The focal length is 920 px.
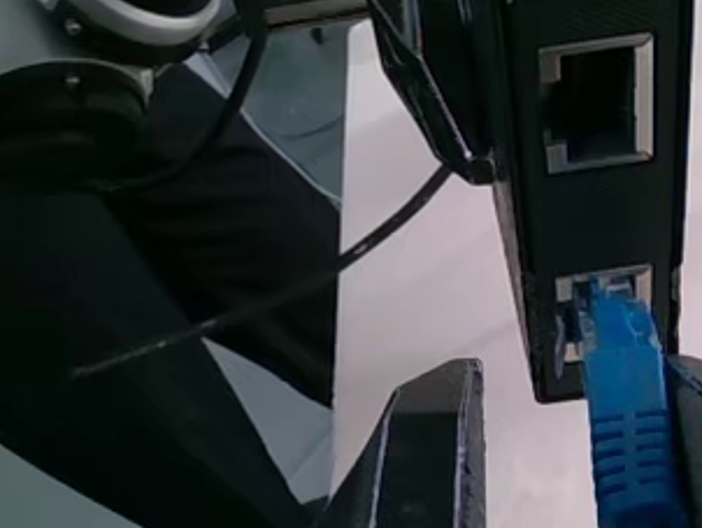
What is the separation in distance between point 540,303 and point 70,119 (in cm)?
21.2

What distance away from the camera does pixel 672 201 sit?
4.18 inches

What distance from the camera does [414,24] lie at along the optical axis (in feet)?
0.40

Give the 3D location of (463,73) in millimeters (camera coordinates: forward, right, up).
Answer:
(119, 15, 24)

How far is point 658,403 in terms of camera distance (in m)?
0.08

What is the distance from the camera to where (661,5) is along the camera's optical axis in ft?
0.31

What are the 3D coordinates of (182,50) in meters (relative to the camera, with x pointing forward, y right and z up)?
(0.292, -0.049, 0.063)

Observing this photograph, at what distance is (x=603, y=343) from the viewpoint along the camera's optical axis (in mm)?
90

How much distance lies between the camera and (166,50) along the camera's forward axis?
289 millimetres

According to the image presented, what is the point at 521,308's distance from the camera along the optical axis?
121 mm

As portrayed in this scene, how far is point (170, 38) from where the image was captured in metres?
0.28

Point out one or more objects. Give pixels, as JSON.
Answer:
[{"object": "blue Ethernet cable", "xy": [635, 447]}]

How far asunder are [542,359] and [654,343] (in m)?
0.03

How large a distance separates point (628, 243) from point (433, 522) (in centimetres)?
5.6
